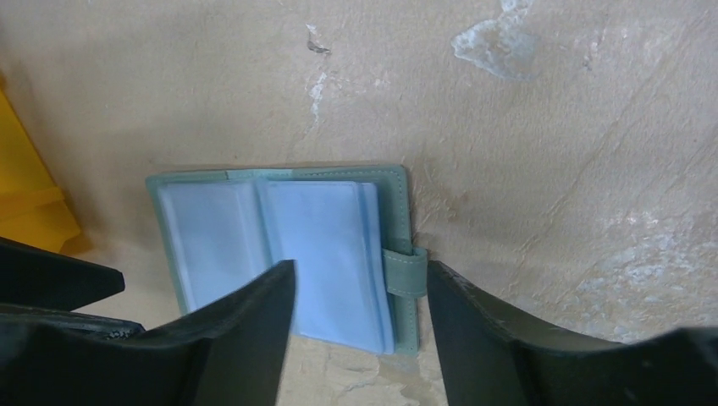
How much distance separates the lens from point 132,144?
23.0 cm

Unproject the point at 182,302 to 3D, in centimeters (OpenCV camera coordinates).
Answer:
(-11.9, 6.1, 23.7)

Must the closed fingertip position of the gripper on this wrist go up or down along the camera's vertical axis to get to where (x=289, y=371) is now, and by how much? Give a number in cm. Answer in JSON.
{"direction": "down", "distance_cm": 8.3}

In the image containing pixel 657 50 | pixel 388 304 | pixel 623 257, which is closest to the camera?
pixel 657 50

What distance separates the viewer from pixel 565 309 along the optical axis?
16.2cm

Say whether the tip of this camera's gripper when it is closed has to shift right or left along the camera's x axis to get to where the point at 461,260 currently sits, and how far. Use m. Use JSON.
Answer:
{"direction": "right", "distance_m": 0.047}

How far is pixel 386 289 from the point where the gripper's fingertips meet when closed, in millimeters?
43

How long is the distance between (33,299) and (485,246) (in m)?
0.242

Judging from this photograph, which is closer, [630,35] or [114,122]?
[630,35]

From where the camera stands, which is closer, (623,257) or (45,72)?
(623,257)

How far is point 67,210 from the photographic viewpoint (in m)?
0.273

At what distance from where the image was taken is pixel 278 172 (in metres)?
0.192

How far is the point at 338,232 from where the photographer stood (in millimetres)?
186

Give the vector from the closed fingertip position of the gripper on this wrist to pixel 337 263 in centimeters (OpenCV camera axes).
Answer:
(-1.3, 0.2, 4.2)

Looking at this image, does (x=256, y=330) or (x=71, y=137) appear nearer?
(x=256, y=330)

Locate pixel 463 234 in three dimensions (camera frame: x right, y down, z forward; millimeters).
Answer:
(45, 12, 169)

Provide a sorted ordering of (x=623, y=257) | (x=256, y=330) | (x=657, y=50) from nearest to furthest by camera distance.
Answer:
1. (x=256, y=330)
2. (x=657, y=50)
3. (x=623, y=257)

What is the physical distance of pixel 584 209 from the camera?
0.480ft

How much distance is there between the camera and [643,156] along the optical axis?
0.438 feet

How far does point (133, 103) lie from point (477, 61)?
0.649ft

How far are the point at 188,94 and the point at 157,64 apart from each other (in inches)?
1.00

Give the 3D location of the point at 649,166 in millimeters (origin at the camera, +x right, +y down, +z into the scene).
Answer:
(104, -15, 134)

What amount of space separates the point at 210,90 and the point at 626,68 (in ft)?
0.615

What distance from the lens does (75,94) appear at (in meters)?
0.235

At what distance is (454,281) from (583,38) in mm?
98

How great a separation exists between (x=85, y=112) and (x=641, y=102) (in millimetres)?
302

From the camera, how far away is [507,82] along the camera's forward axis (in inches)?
5.60
